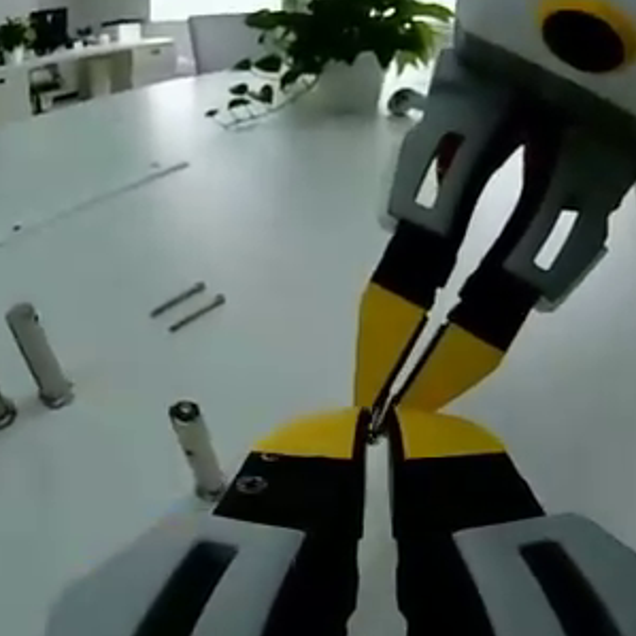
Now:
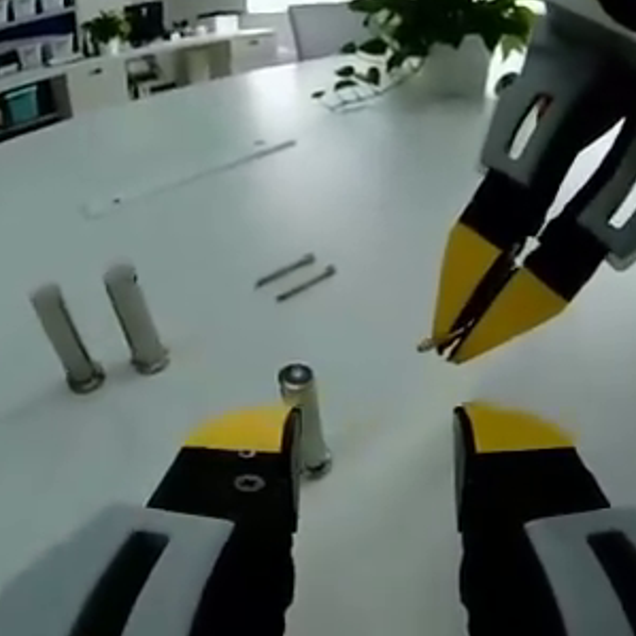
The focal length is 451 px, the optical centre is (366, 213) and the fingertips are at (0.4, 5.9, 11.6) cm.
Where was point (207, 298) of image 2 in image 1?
[107, 330]
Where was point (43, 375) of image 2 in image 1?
out of view
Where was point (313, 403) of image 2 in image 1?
[205, 438]
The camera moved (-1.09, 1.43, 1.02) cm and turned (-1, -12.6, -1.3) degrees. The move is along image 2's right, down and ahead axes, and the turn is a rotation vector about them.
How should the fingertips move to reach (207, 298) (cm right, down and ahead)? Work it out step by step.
Same point in image 1: (107, 330)
Lens distortion: too large to triangulate
Depth ≈ 29.9 cm
Right of the camera ≈ -11.1 cm
Down from the camera ≈ 6.0 cm
From the fingertips = (right, down, depth) - fingertips = (-11.1, 6.0, 29.9) - (0.4, 5.9, 11.6) = (-11.5, 0.1, 18.3) cm
Would closing now pinch that exact spot? no
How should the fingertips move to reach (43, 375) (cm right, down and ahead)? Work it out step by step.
Same point in image 1: out of view, so can't triangulate
Depth ≈ 21.7 cm
Right of the camera ≈ -20.3 cm
Down from the camera ≈ 10.2 cm
From the fingertips = (right, down, depth) - fingertips = (-20.3, 10.2, 21.7) - (0.4, 5.9, 11.6) = (-20.7, 4.3, 10.1) cm
Would closing now pinch that exact spot? no
